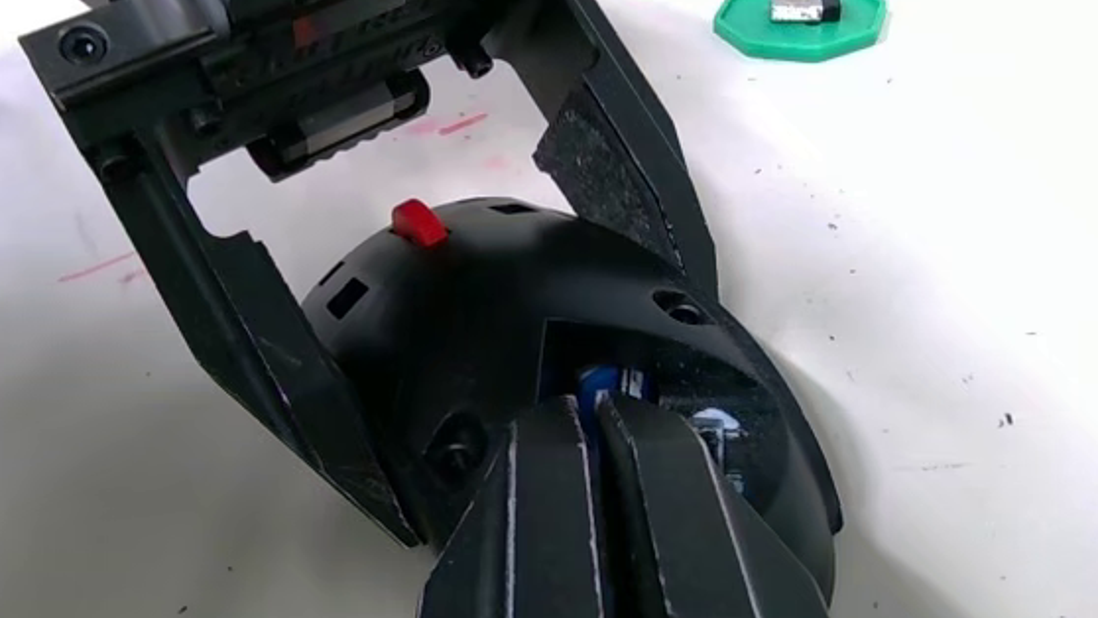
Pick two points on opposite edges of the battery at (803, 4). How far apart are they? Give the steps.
Actual span: about 1.7 cm
Edges: (772, 4), (841, 4)
Span in the image = 841 - 772 = 69 px
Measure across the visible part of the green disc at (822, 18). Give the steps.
Actual span: about 4.3 cm
Edges: (715, 18), (884, 18)
Span in the image = 884 - 715 = 169 px
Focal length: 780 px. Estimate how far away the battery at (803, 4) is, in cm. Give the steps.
Distance from the camera = focal length * actual span / span in the image = 780 * 1.7 / 69 = 19.2 cm
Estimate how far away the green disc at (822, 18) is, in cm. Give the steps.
Distance from the camera = focal length * actual span / span in the image = 780 * 4.3 / 169 = 19.8 cm
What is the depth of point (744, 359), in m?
0.12
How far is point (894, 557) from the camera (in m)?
0.11
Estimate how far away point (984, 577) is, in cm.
10.9
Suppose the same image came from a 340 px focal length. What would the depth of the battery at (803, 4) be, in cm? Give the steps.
Distance from the camera = focal length * actual span / span in the image = 340 * 1.7 / 69 = 8.4 cm
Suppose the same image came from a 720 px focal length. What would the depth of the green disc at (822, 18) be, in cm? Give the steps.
Distance from the camera = focal length * actual span / span in the image = 720 * 4.3 / 169 = 18.3 cm
